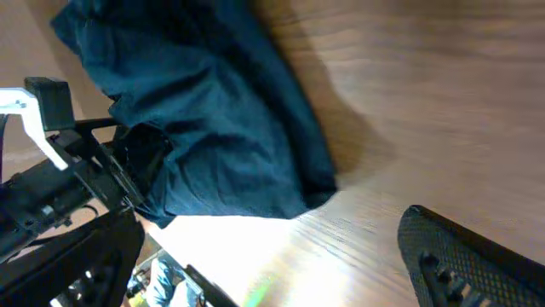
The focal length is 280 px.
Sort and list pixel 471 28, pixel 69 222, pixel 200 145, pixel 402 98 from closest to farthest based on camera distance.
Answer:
pixel 471 28, pixel 402 98, pixel 200 145, pixel 69 222

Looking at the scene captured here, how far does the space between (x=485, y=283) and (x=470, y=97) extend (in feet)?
0.29

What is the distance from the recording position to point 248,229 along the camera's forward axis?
0.34m

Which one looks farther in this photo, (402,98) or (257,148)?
(257,148)

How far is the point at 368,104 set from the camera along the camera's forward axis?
155 millimetres

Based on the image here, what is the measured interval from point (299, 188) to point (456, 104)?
101 millimetres

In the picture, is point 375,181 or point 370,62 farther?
point 375,181

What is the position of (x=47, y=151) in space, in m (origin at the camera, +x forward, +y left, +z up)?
(0.245, 0.200, 0.001)

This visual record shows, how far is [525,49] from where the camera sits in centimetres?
10.1

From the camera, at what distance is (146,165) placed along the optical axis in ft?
0.87

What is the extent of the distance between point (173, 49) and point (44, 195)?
18.6cm

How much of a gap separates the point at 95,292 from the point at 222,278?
470 mm

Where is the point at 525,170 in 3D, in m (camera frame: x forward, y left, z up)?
(0.117, -0.109, -0.008)

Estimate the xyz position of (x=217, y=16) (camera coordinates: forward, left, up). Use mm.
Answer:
(182, 35, 90)

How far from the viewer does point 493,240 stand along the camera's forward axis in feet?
0.46

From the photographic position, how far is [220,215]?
0.25m

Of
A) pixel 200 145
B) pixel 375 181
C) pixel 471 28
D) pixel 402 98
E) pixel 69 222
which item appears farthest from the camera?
pixel 69 222

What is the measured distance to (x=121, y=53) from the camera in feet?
0.65

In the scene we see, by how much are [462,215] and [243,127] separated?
13.9 cm

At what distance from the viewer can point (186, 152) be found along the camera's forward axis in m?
0.25

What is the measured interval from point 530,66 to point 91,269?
166 millimetres

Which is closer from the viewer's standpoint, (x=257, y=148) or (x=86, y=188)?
(x=257, y=148)

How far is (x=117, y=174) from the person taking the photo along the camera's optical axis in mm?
255
